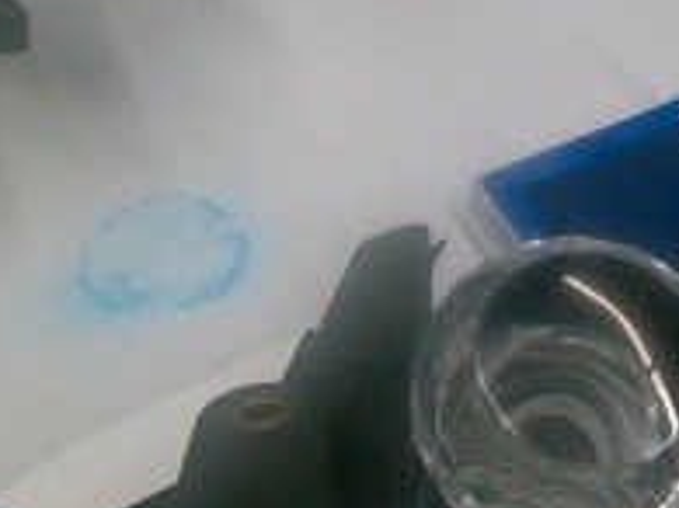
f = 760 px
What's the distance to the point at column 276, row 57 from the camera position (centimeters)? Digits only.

29.4

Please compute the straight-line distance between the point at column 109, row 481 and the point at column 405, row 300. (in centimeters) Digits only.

13.9

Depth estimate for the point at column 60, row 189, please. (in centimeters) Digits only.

26.2

